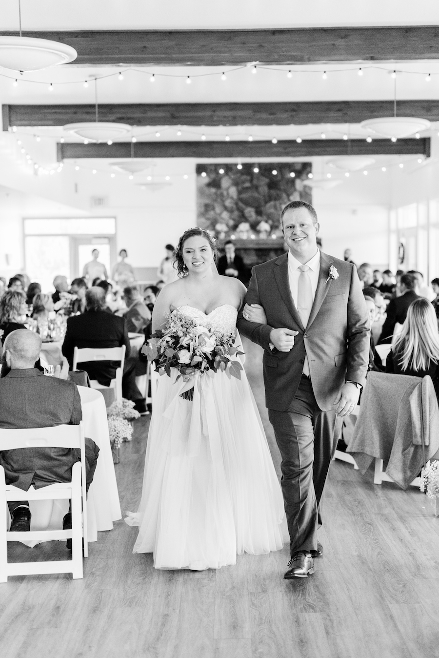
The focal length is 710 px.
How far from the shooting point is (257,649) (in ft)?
9.50

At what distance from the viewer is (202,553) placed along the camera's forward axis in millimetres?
3670

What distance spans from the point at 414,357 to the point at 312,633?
2.30m

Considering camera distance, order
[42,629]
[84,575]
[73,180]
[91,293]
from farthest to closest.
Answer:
[73,180] > [91,293] > [84,575] > [42,629]

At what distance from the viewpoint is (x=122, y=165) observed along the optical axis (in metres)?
13.4

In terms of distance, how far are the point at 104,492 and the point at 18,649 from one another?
137 centimetres

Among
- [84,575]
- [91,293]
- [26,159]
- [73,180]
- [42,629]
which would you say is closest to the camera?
[42,629]

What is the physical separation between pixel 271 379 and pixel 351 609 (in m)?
1.13

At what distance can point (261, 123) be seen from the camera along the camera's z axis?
12.0m

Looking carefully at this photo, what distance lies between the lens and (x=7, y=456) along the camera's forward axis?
362cm

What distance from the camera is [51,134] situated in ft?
46.9

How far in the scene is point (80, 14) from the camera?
7082 mm

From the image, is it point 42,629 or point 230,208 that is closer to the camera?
point 42,629

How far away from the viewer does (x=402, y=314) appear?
7777 mm

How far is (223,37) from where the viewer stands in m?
7.56

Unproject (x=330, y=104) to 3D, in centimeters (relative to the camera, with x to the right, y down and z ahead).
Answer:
(187, -377, 1191)

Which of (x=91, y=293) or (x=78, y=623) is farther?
(x=91, y=293)

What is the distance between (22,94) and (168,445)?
9162 mm

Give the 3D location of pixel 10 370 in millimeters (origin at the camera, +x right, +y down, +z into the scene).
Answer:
(-1081, 213, 3670)

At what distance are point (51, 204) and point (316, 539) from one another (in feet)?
47.2

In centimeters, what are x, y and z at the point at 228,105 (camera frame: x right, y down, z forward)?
(15, -375, 1192)

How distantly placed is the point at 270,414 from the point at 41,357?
9.72 feet

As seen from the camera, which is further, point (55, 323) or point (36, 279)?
point (36, 279)
